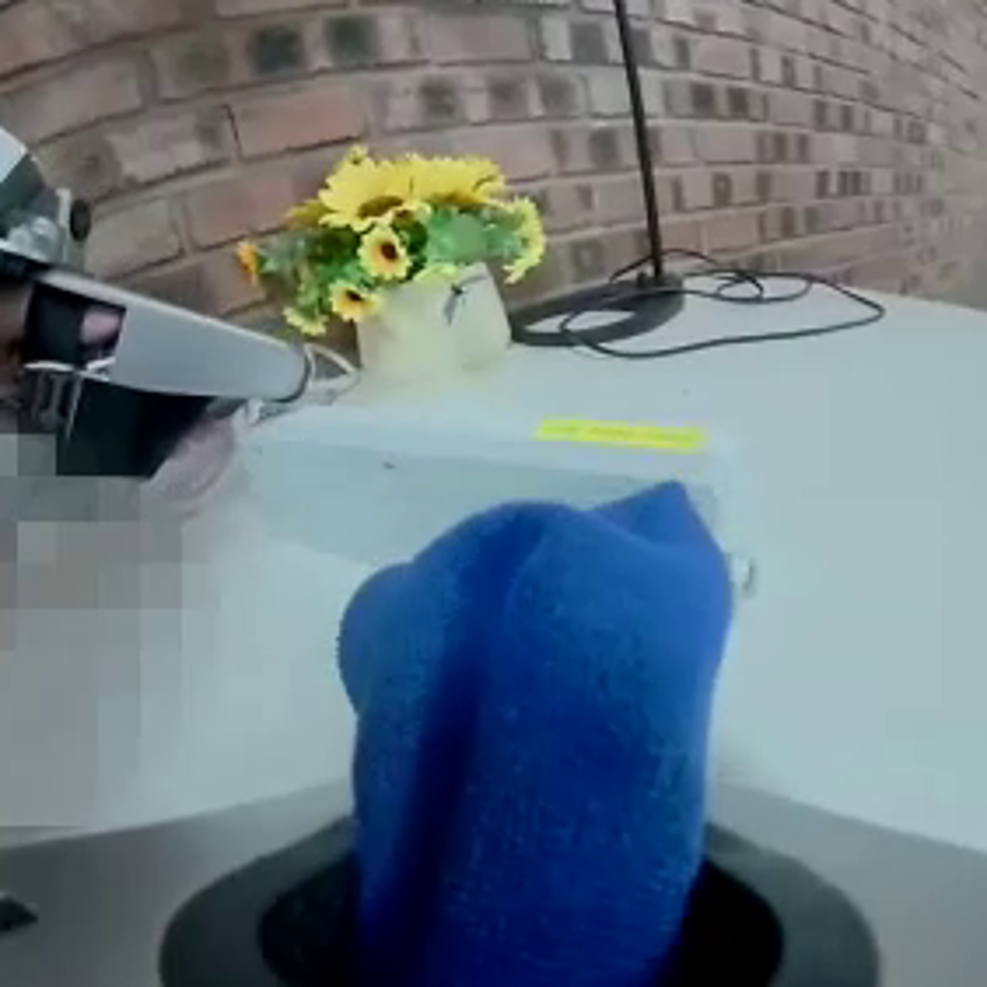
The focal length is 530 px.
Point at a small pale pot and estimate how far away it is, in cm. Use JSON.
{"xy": [428, 327], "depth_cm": 37.9}
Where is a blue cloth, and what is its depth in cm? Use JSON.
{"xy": [523, 673], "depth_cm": 6.7}
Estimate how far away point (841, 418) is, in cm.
25.7
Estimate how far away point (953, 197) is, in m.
1.147
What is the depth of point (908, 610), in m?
0.143
